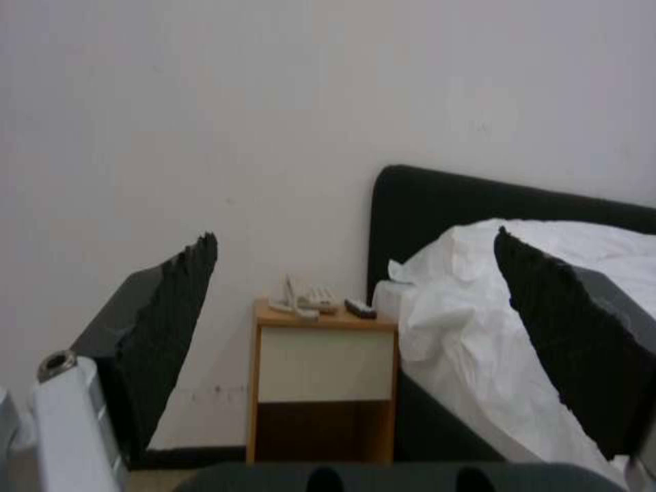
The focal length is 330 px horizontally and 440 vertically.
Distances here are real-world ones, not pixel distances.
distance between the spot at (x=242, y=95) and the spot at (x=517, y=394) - 102.0cm
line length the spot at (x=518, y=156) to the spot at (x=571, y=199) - 28.4cm
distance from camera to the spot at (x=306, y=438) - 111.4cm
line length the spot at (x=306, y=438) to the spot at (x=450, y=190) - 87.0cm
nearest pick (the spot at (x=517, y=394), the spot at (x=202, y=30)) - the spot at (x=517, y=394)
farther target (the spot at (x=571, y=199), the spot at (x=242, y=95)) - the spot at (x=571, y=199)
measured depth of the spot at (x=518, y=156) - 141.7cm
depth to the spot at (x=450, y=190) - 130.0cm
